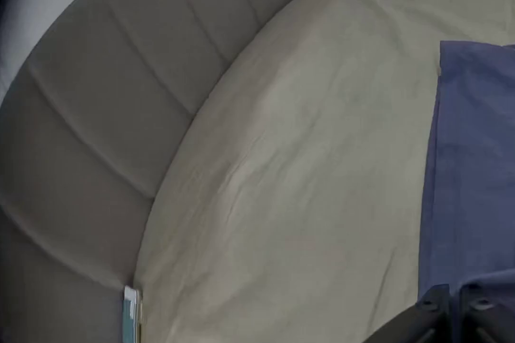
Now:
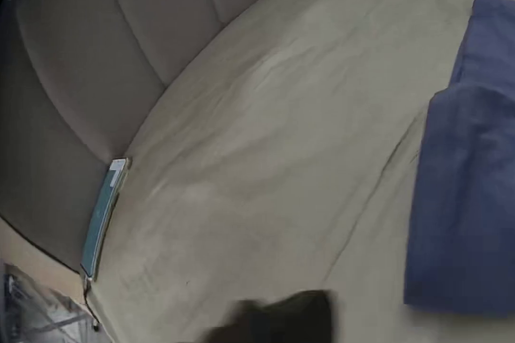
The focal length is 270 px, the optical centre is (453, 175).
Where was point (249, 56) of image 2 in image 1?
[218, 165]
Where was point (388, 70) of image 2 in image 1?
[356, 184]
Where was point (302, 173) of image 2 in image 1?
[297, 328]
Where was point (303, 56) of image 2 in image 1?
[268, 167]
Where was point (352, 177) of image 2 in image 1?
[345, 333]
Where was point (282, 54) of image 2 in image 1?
[248, 164]
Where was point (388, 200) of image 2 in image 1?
out of view
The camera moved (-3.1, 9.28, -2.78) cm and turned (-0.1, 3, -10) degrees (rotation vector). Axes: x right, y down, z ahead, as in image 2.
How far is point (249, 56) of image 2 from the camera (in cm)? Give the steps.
In image 1: (218, 165)
Lens distortion: too large to triangulate
Depth by eye: about 26.7 cm
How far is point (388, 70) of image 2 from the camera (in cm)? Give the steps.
In image 1: (356, 184)
Lens distortion: too large to triangulate
Depth by eye: about 24.2 cm
